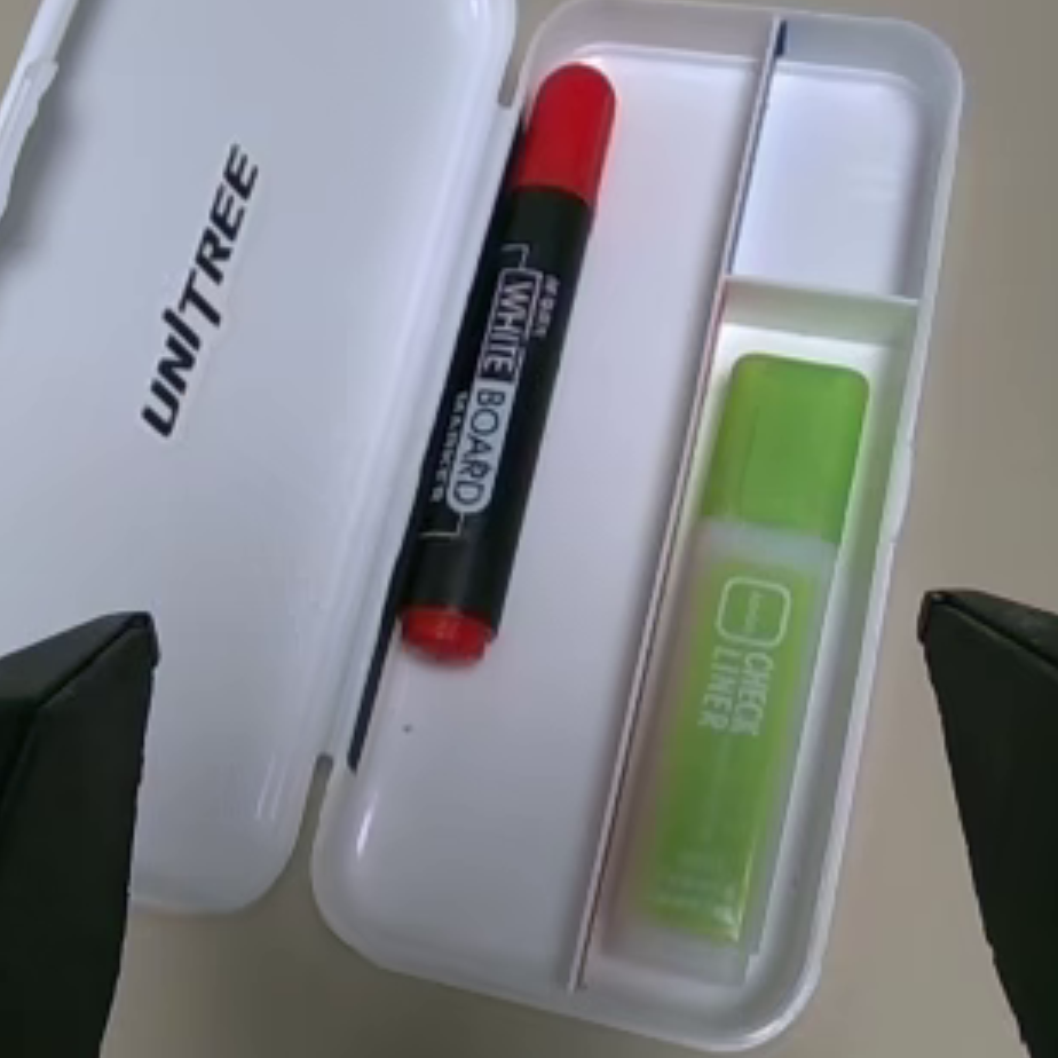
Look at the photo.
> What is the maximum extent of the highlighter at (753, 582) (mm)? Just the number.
111
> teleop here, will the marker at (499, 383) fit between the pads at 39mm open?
Yep.
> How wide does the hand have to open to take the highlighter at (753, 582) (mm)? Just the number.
25
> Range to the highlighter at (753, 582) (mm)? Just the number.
235
